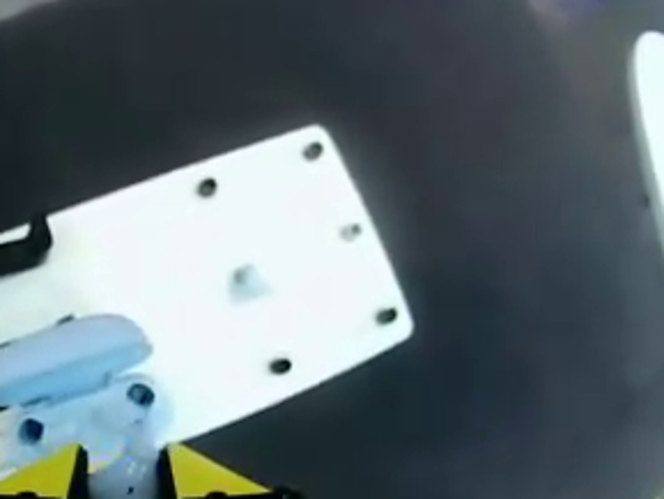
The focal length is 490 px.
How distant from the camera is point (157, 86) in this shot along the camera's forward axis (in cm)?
31.3

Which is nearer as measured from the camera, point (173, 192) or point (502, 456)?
point (173, 192)

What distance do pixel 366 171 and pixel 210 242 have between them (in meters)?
0.128

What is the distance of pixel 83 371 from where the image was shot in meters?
0.111

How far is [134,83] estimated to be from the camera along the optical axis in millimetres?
307

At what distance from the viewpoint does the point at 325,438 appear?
29.5 centimetres

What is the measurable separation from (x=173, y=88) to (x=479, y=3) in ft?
1.132

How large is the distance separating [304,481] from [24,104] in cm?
31.5

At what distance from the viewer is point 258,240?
30.5cm

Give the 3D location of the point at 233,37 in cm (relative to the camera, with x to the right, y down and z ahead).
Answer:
(-6.5, -16.2, 34.5)

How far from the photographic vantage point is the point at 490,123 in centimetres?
41.3

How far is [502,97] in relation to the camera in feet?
1.403

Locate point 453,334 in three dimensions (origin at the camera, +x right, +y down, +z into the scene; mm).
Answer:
(92, 59, 347)

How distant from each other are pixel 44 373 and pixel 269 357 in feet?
0.628

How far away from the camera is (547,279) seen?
15.53 inches

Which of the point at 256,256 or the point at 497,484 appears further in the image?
the point at 497,484

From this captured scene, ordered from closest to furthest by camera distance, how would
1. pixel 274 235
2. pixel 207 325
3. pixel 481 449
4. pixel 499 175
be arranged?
pixel 207 325, pixel 274 235, pixel 481 449, pixel 499 175

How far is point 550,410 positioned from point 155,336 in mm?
323

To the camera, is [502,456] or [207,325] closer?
[207,325]

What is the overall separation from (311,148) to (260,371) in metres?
0.149

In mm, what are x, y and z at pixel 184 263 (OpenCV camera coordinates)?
(-88, 8, 284)

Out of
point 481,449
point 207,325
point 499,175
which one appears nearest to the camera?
point 207,325

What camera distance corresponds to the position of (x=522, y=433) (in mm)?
353
